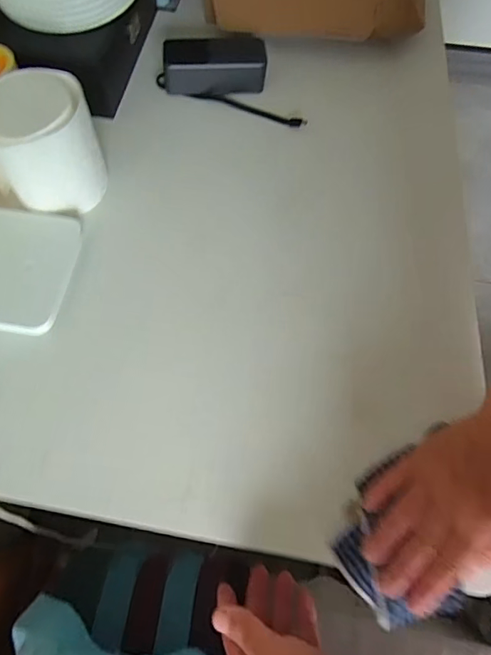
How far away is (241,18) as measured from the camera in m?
0.628

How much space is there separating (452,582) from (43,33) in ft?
2.134

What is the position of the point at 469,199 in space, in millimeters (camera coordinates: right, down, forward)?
(740, -454, 1589)

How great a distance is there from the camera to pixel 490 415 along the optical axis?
0.399m

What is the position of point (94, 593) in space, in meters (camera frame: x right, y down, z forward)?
(-0.193, 0.313, 0.645)

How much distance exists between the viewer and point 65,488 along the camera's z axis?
0.420m

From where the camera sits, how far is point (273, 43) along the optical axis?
0.555 m

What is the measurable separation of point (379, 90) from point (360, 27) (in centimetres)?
11.1

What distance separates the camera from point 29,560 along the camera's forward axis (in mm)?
639

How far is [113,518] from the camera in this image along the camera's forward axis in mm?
411

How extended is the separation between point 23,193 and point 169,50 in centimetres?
26.0

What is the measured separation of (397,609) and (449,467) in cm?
10.9

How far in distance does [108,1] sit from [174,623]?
72.1 centimetres

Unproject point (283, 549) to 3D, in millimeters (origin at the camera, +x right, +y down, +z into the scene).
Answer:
(25, 163, 414)

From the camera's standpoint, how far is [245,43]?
1.777ft

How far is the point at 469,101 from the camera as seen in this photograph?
63.20 inches

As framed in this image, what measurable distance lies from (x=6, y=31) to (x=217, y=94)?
0.867 ft

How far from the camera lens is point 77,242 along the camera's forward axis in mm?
461
